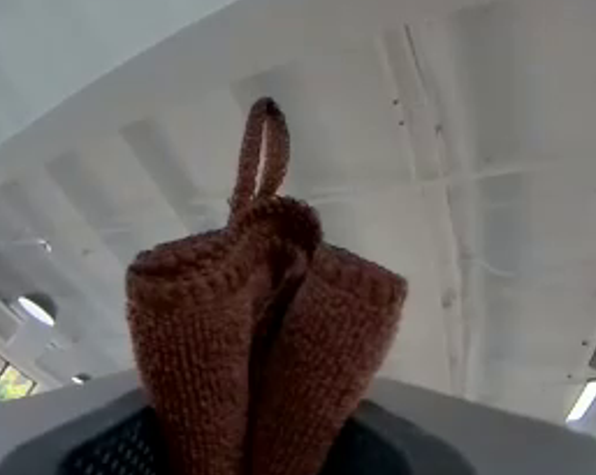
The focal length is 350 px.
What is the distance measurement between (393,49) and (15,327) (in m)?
8.51

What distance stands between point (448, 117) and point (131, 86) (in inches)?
79.64

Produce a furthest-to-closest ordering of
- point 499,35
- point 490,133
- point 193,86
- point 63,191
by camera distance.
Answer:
point 63,191
point 490,133
point 499,35
point 193,86

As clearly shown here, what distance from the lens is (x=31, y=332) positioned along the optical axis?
6.35m

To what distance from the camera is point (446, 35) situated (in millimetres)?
1889

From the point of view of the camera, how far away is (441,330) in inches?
160.04

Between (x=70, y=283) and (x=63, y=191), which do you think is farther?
(x=70, y=283)

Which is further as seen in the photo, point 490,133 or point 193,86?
point 490,133

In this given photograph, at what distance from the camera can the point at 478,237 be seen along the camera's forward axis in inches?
115.10

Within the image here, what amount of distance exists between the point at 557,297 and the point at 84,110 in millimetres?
4158

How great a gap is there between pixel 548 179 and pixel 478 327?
6.696 ft

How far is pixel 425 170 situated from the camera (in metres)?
2.58

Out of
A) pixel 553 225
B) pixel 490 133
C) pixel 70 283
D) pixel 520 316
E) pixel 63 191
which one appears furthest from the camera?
pixel 70 283

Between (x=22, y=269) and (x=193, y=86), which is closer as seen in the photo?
(x=193, y=86)

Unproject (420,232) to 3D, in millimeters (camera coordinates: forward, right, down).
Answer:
(3105, 1090, -29)

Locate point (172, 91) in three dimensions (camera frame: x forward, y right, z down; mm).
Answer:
(1093, -428, -506)

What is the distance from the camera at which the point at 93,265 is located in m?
5.28

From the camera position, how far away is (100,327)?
21.412ft

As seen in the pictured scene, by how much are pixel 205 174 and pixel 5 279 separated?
6206 mm

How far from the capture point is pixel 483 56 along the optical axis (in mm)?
1921

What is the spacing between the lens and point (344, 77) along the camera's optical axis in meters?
2.31

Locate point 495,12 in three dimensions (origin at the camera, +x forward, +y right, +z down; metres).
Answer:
(1.726, 1.213, -1.268)

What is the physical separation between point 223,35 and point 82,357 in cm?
842.0
